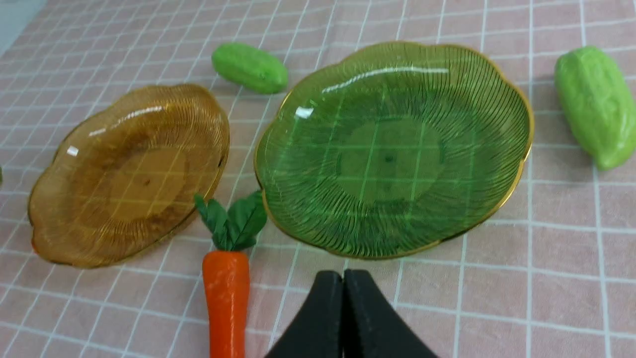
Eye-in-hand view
Input: Say the depth of point (75, 292).
Options: 76 centimeters | 48 centimeters
Output: 48 centimeters
Input: Not the pixel distance, the real one: how far is point (406, 186) from point (430, 240)?
Options: 4 centimeters | 8 centimeters | 2 centimeters | 1 centimeter
Output: 8 centimeters
Input: how far apart point (561, 111) and point (419, 63)
Options: 7 centimeters | 14 centimeters
Output: 14 centimeters
Input: Which sits in front relative to the camera, point (418, 31) or point (561, 111)?
Options: point (561, 111) | point (418, 31)
Output: point (561, 111)
Input: Quick one: depth of point (406, 186)?
Options: 64 centimeters | 97 centimeters | 42 centimeters
Output: 42 centimeters
Input: i need the depth for point (430, 240)
Options: 112 centimeters | 35 centimeters | 20 centimeters | 63 centimeters
Output: 35 centimeters
